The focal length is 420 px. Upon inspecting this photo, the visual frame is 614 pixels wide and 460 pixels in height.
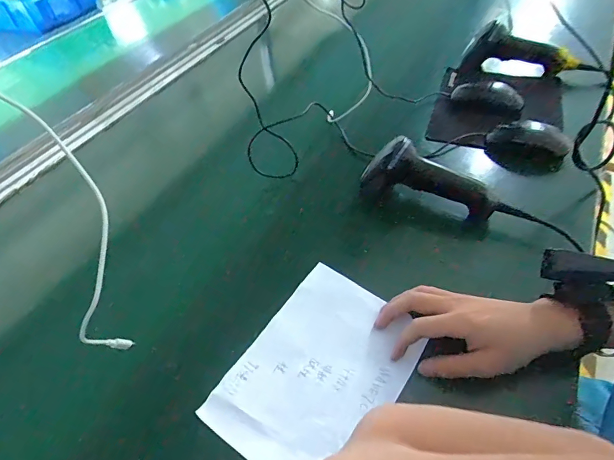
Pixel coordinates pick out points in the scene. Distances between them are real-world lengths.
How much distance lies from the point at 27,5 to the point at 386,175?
1159 mm

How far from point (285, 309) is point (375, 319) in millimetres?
100

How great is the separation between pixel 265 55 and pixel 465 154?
4.626 feet

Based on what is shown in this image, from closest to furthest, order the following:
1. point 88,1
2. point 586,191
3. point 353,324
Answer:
1. point 353,324
2. point 586,191
3. point 88,1

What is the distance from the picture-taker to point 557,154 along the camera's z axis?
61.3 centimetres

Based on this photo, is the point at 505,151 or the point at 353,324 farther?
the point at 505,151

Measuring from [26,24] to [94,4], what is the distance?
0.640ft

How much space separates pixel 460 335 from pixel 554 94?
0.58m

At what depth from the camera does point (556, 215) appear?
589mm

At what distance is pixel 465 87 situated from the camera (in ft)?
2.35

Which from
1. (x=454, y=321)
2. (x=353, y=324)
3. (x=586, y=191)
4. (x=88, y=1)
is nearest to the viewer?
(x=454, y=321)

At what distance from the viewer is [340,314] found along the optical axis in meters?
0.46

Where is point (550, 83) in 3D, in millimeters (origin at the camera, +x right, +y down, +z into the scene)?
(444, -268, 761)

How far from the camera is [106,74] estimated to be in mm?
1537

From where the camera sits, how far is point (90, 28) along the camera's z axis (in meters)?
1.35

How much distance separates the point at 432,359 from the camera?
1.304ft

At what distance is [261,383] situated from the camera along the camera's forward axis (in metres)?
0.41

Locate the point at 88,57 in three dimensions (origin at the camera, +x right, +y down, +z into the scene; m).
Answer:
(-0.754, -0.598, 1.442)

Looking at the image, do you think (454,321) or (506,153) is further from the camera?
(506,153)

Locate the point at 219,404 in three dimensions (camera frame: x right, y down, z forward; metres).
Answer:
(-0.083, 0.165, 0.396)

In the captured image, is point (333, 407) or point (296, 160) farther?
point (296, 160)

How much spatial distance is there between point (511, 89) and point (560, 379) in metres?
0.51

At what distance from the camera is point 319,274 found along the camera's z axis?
0.49 meters
